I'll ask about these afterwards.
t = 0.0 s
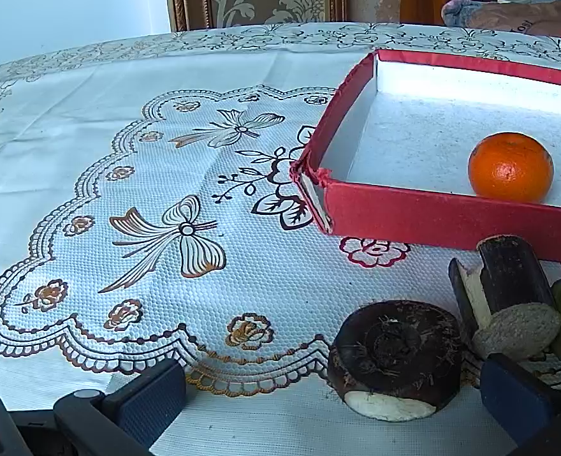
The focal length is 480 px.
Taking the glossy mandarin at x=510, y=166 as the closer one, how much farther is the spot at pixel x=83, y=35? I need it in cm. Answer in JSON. {"value_cm": 57.0}
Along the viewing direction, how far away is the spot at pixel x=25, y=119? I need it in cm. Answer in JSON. {"value_cm": 39.0}
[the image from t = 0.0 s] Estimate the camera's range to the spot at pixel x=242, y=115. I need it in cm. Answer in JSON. {"value_cm": 33.3}
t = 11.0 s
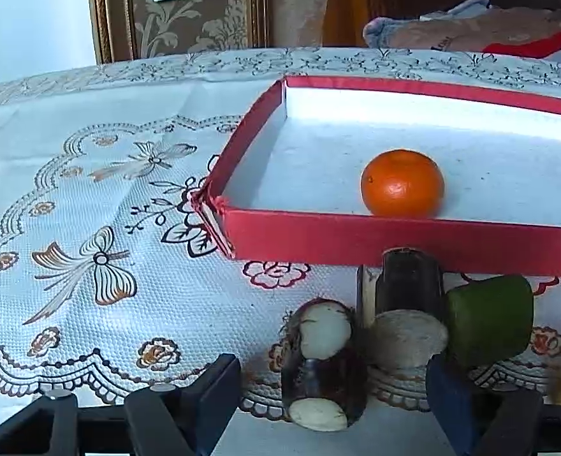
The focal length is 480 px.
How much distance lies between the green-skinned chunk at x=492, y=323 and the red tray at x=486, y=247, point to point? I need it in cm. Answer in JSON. {"value_cm": 5.3}
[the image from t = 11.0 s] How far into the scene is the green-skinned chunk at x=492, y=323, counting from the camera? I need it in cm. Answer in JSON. {"value_cm": 15.2}
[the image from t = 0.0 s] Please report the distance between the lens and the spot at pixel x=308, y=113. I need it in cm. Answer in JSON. {"value_cm": 33.2}
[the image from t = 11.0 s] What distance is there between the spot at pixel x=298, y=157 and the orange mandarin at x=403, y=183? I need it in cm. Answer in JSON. {"value_cm": 10.1}
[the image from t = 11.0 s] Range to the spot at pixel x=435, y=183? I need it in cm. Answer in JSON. {"value_cm": 22.9}
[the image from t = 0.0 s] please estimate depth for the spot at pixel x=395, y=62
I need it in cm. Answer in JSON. {"value_cm": 33.1}
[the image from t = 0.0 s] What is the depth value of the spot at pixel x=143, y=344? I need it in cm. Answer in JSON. {"value_cm": 17.2}
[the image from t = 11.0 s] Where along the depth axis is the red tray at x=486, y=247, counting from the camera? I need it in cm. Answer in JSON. {"value_cm": 19.6}
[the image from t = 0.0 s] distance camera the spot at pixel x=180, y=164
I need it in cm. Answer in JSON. {"value_cm": 28.3}
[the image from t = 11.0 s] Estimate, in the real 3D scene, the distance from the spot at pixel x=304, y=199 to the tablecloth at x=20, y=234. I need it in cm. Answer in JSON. {"value_cm": 17.0}
